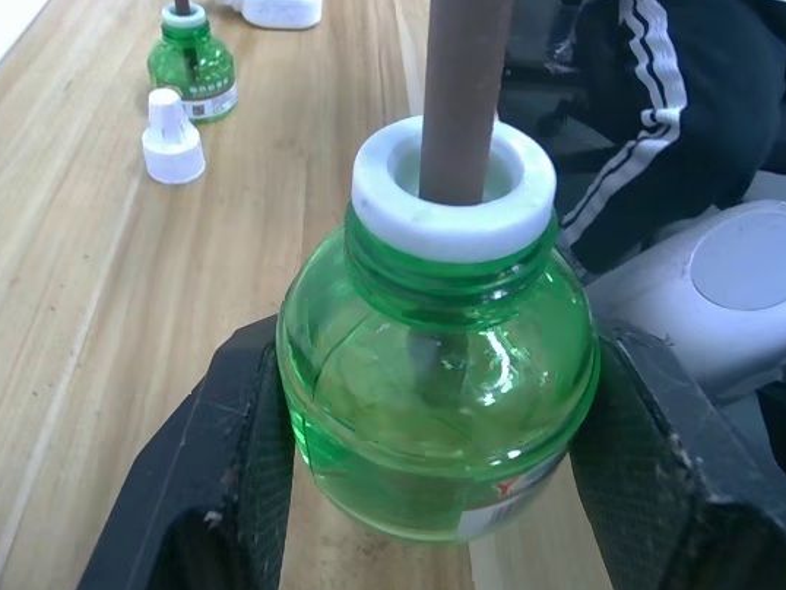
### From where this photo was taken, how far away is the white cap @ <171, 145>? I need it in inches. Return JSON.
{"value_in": 9.6}

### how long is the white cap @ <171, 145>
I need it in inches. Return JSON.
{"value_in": 1.5}

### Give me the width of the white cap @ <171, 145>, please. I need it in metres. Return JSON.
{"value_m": 0.024}

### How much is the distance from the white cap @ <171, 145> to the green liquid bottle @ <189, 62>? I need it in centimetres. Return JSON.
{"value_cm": 5.2}

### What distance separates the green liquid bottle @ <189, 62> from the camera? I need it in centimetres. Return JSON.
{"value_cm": 26.9}

